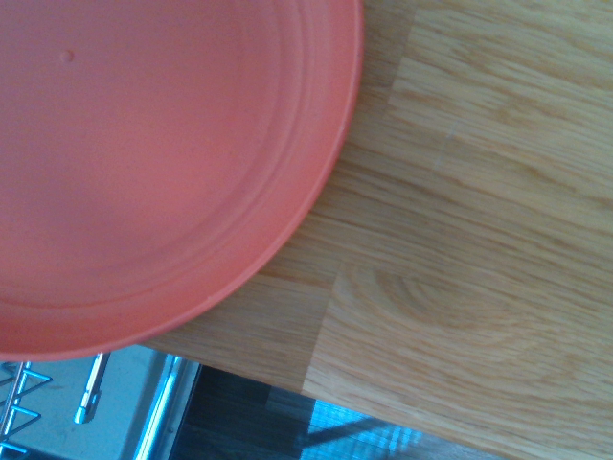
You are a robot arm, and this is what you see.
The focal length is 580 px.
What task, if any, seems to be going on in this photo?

No clear task can be seen, though the camera may be viewing the kitchen items from above.

Depth estimate for the plate at (x=144, y=162), please.

8.9 inches.

So is the point at (x=20, y=39) further from the camera than 4 inches, would you say?

Yes.

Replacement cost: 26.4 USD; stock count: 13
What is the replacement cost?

The replacement cost is 26.4 USD.

The point at (x=228, y=156) — depth?

8.9 inches.

Give the 3D distance separating the point at (x=182, y=61) and the plate at (x=144, y=162).

1.7 inches.

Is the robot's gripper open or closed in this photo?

No gripper is clearly visible

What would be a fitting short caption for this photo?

Reddish plate on a wooden countertop

